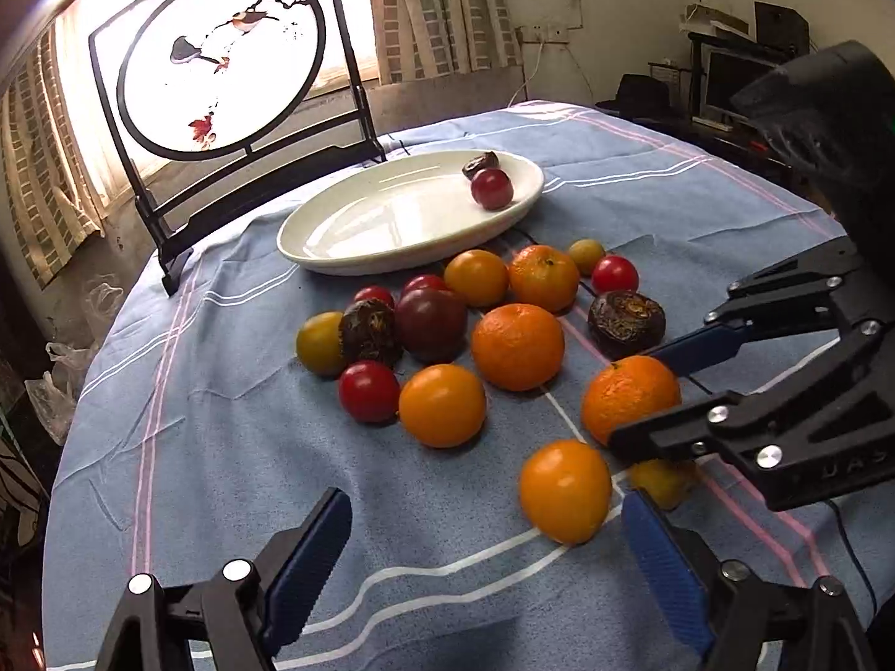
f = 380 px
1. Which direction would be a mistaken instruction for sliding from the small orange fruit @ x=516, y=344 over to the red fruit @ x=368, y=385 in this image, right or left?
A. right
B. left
A.
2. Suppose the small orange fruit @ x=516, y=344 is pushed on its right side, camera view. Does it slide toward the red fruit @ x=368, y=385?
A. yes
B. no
A.
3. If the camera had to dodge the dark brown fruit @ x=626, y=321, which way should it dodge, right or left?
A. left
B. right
A.
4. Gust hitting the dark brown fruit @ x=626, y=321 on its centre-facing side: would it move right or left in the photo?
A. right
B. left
A.
